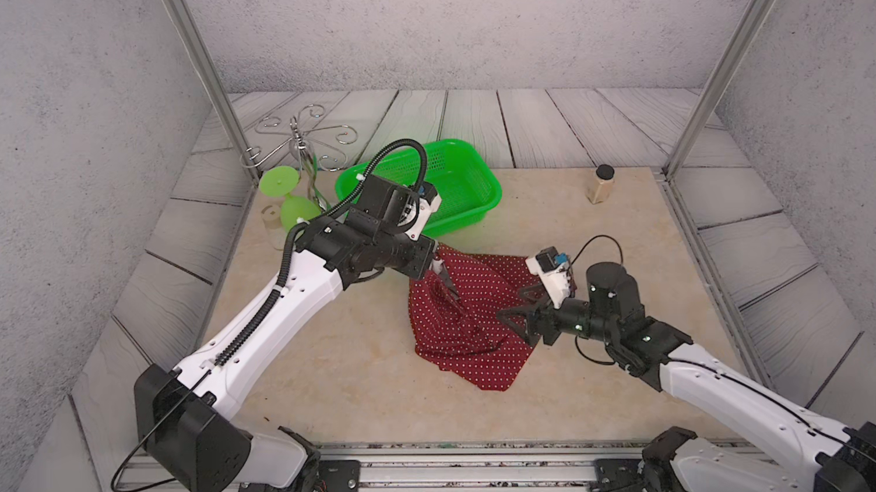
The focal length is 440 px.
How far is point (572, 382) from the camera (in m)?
0.864
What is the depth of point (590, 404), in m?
0.839
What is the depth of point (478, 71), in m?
1.046
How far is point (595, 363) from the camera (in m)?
0.715
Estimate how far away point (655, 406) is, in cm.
84.2
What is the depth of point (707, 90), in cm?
106.4
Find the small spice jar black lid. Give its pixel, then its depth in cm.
(598, 193), 112.4 cm
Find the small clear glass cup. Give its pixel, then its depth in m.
(271, 218), 0.999 m
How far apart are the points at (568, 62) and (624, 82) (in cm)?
15.4
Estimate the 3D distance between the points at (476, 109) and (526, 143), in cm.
18.2
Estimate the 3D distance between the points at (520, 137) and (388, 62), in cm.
40.5
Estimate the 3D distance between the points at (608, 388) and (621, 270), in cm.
34.6
